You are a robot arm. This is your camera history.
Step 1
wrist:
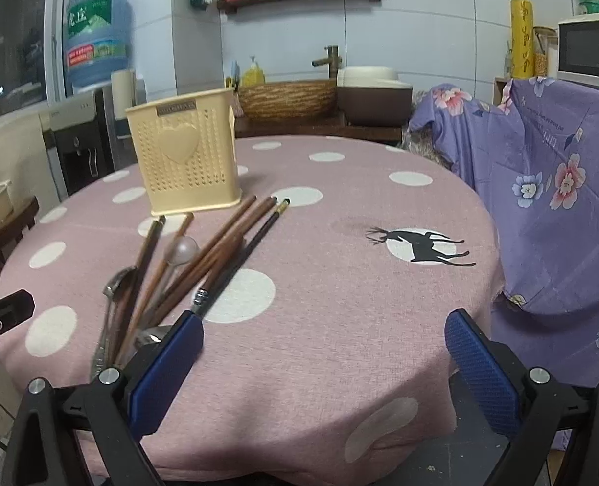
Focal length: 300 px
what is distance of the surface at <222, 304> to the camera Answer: 23.3 cm
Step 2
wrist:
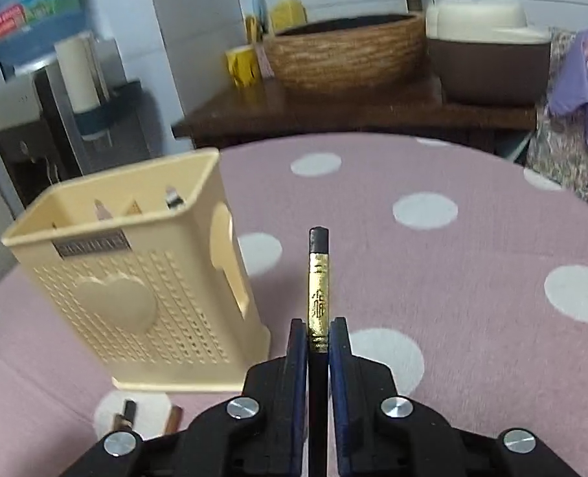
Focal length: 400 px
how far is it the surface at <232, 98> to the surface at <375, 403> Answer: 99.5 cm
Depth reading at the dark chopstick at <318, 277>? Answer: 13.3 cm
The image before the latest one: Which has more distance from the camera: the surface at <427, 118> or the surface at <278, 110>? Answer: the surface at <278, 110>
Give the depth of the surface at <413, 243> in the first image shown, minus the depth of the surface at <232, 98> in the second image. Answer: -68.8 cm
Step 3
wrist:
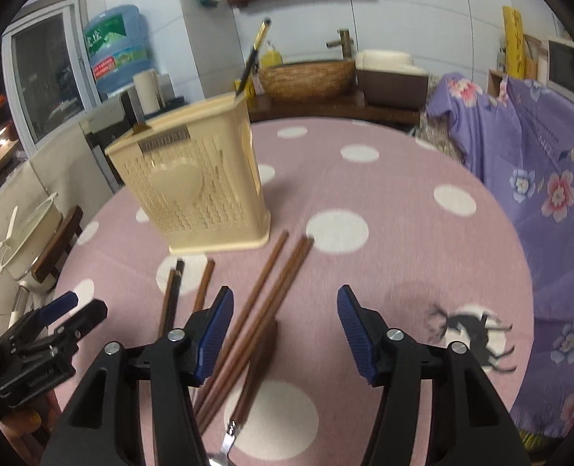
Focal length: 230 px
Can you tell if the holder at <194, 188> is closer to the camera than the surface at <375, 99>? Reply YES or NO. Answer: YES
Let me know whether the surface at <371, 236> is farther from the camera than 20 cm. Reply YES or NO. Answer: YES
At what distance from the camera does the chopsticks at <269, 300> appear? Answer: 20.0 cm
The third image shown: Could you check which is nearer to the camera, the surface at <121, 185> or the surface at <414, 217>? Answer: the surface at <414, 217>
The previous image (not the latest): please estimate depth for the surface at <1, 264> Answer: 92.0 cm
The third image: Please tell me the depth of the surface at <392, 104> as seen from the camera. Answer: 56.1 cm
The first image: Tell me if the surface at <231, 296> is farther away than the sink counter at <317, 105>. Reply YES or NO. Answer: NO
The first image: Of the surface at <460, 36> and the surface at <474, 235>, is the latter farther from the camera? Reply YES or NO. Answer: NO
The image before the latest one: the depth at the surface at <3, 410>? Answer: 27.9 cm
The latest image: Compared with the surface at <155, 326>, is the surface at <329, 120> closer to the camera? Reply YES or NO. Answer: NO
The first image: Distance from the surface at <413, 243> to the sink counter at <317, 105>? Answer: 78.9 cm
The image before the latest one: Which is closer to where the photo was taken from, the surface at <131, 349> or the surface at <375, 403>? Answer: the surface at <375, 403>
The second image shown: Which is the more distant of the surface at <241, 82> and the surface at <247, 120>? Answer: the surface at <241, 82>
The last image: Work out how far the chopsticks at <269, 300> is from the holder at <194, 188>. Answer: 12.4 cm
